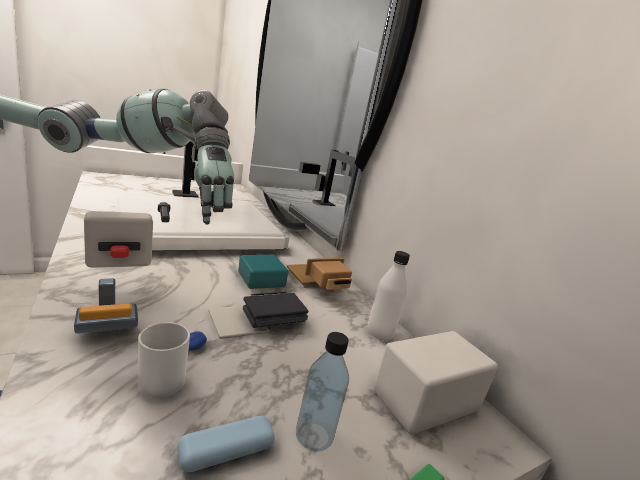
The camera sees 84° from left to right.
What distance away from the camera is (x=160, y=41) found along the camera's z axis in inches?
91.24

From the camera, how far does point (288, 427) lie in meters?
0.552

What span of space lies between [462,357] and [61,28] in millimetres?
2705

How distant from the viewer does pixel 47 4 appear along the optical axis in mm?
2011

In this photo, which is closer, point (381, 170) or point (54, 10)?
point (381, 170)

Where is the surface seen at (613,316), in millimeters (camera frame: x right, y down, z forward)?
(433, 113, 522)

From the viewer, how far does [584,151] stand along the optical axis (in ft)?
1.824

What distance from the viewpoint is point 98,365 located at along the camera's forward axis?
0.595 meters

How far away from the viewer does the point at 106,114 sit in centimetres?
233.0

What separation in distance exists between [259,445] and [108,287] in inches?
14.30

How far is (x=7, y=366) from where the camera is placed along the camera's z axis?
1.655 metres

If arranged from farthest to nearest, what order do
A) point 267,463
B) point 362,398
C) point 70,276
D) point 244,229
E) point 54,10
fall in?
point 54,10 > point 244,229 > point 70,276 > point 362,398 > point 267,463

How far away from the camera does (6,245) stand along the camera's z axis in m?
2.271

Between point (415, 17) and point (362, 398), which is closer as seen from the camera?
point (362, 398)

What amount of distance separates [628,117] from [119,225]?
0.916m

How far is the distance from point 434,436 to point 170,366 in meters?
0.443

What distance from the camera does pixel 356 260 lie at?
1.083 m

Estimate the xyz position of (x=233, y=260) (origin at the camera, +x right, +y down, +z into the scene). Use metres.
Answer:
(-0.265, 0.063, 1.086)

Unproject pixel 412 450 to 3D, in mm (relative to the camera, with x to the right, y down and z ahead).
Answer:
(145, 330, 556)

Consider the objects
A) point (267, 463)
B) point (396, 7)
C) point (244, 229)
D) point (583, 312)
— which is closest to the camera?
point (267, 463)

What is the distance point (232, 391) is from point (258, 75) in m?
1.576

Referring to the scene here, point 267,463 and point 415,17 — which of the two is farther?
point 415,17

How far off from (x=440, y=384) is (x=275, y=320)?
353 millimetres
